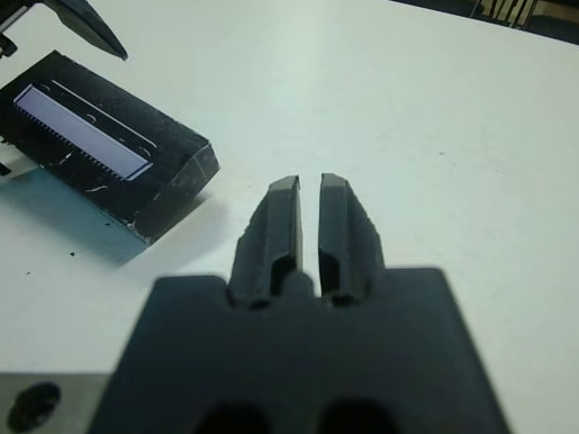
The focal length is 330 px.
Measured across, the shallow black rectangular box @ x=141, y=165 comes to 2.1 inches.
